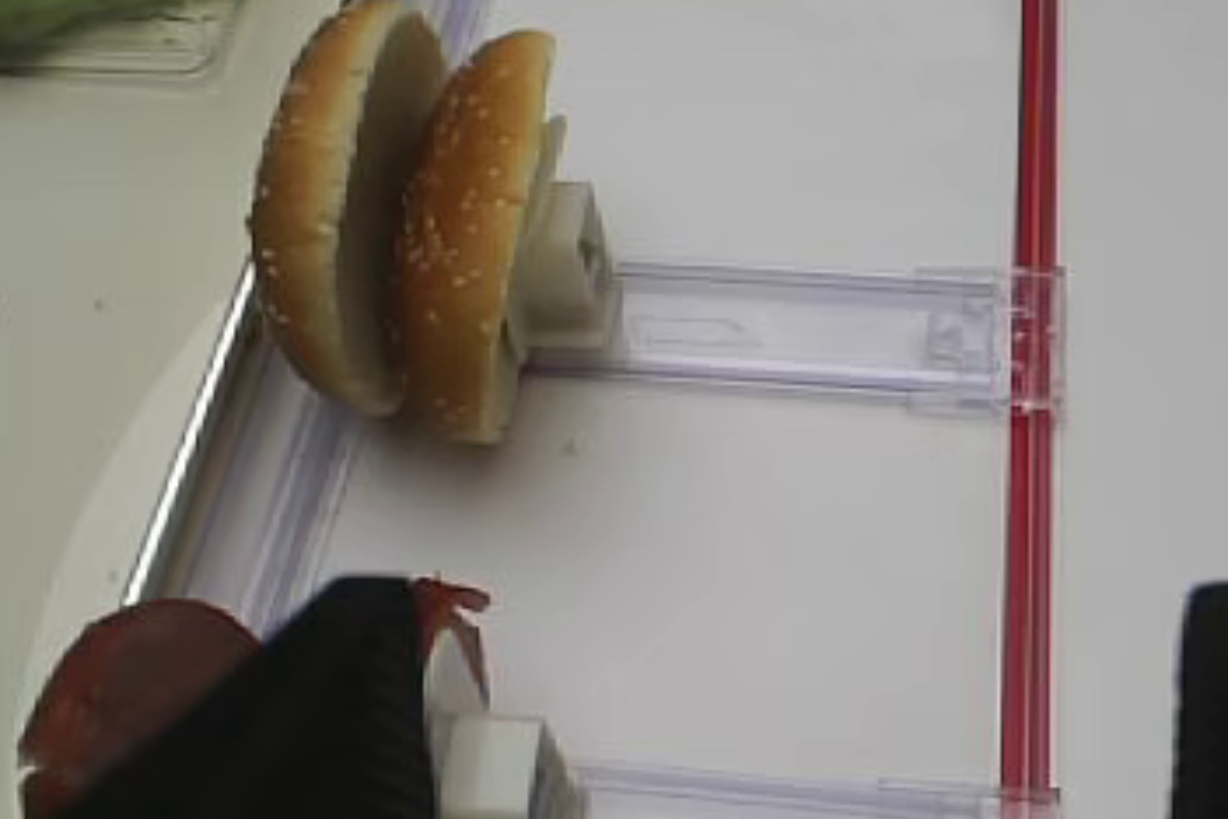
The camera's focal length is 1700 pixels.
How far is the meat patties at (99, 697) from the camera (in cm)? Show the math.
Physical size: about 4.5 cm
Endpoints: (21, 759), (214, 608)
Size in pixels = sqrt((214 - 21)^2 + (759 - 608)^2) = 245 px
Depth = focal length * physical size / size in pixels = 1700 * 4.5 / 245 = 31.2 cm
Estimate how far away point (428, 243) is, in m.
0.347
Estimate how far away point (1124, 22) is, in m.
0.477
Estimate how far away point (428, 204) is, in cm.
35.2
